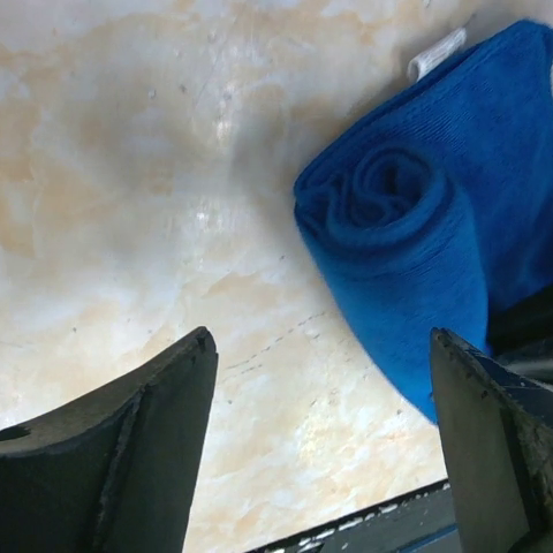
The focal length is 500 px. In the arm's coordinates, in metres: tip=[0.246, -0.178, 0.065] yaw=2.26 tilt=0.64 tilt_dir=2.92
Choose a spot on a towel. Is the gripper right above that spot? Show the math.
Towel: pixel (437, 225)
Going straight down, the gripper lands at: (249, 267)
Offset right in the image ≈ 0.047 m
Offset up in the image ≈ 0.024 m
Image right, in the arm's axes = (cos(yaw), sin(yaw)) = (cos(2.26), sin(2.26)) = (-0.636, 0.772)
Image up, in the arm's axes = (-sin(yaw), cos(yaw)) = (-0.772, -0.636)
Move = offset right × image right + offset up × image up = 0.047 × (-0.636, 0.772) + 0.024 × (-0.772, -0.636) = (-0.048, 0.021) m
Target = tip + move = (0.246, -0.178) + (-0.048, 0.021) = (0.198, -0.157) m
Distance to move = √((-0.048)² + 0.021²) = 0.052 m
Lined up (within 0.02 m)? 0.052 ≥ 0.02, so no
